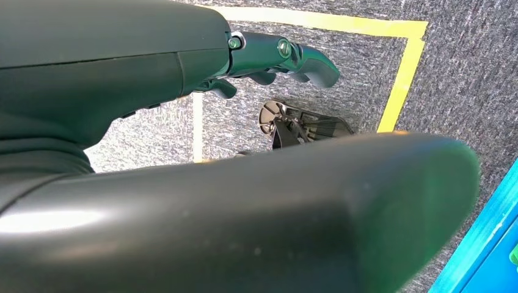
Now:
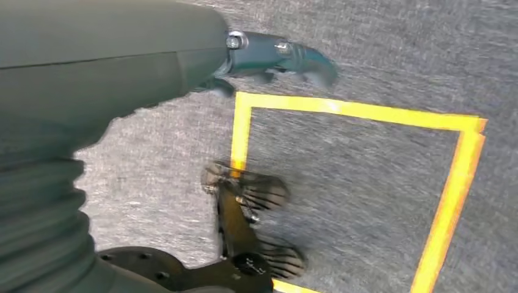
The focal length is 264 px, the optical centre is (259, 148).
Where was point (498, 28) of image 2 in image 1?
out of view
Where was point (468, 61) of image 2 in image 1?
out of view
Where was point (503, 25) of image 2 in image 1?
out of view
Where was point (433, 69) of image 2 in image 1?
out of view
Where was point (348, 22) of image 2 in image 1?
out of view
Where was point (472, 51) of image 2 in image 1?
out of view
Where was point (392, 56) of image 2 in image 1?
out of view
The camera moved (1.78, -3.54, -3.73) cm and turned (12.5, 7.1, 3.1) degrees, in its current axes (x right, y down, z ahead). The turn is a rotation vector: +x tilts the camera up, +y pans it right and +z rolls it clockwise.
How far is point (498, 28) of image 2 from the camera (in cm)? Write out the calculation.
In image 1: out of view, so can't triangulate
Depth ≈ 38.2 cm
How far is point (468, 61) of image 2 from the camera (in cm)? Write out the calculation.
In image 1: out of view, so can't triangulate
Depth ≈ 39.7 cm
